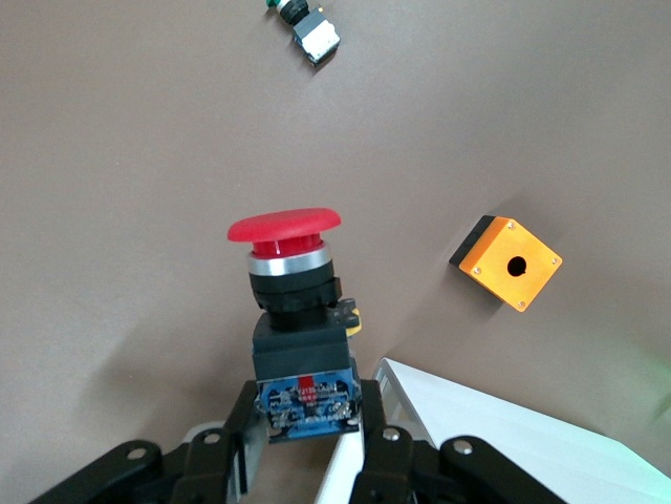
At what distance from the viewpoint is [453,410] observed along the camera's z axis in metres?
0.41

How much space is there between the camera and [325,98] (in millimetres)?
442

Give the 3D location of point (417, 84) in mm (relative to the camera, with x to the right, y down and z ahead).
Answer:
(88, -187, 447)

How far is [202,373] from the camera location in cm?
48.2

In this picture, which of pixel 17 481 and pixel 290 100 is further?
pixel 17 481

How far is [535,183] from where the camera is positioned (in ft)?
1.56

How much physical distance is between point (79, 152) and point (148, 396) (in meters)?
0.29

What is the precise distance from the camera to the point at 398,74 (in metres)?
0.44

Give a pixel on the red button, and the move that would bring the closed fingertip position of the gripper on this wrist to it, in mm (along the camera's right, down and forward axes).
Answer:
[286,225], offset (-6, -69, -31)

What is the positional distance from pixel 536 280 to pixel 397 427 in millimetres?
368

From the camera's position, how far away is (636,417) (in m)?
0.54

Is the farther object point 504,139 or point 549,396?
point 549,396

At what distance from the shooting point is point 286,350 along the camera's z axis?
137 millimetres

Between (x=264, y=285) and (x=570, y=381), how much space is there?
21.01 inches

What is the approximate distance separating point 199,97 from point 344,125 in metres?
0.16

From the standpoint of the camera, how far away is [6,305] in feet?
1.48

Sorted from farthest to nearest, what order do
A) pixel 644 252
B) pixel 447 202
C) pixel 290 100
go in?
pixel 644 252, pixel 447 202, pixel 290 100

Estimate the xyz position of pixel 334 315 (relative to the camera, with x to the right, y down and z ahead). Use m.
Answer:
(-0.001, 0.022, 0.146)
